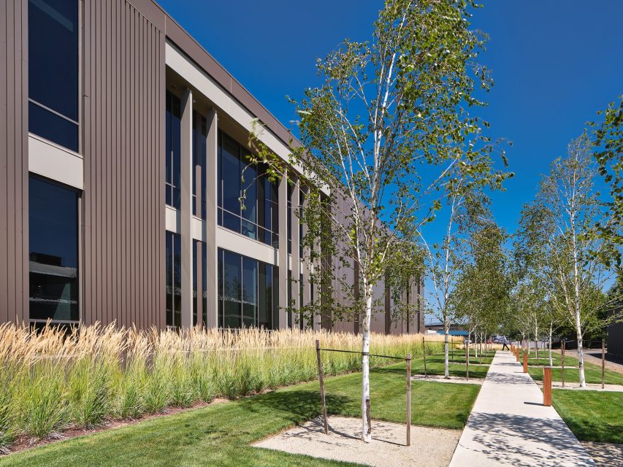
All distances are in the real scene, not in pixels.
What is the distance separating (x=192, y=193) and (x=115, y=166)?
14.6 feet

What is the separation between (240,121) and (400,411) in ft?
43.1

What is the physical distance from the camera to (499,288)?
21.4m

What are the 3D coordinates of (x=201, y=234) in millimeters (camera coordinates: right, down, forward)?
(-3737, 38, 17893)

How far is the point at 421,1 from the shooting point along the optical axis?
842 centimetres

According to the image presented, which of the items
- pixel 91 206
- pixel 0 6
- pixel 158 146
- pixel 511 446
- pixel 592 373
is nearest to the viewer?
pixel 511 446

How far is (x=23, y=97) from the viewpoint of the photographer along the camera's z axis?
10.7 meters

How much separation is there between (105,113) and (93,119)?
0.46 meters

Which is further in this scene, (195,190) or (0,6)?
(195,190)

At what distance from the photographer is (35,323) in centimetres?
1097

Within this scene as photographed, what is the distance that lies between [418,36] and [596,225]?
3952 mm

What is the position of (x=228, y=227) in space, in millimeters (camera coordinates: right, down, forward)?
(-3174, -238, 20176)

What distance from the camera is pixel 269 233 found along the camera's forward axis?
24337mm

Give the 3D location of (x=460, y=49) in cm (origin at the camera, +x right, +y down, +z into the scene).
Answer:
(239, -295, 844)

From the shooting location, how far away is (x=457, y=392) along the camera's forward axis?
47.1 ft

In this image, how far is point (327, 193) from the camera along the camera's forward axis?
28285 mm

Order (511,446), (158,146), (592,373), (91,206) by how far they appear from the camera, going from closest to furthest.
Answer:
(511,446)
(91,206)
(158,146)
(592,373)

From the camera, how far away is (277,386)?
1381 centimetres

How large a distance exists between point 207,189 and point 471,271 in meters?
10.2

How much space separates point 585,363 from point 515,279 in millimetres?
11717

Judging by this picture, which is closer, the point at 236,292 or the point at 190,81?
the point at 190,81

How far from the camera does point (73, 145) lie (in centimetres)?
1232

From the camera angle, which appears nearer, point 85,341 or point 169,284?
point 85,341
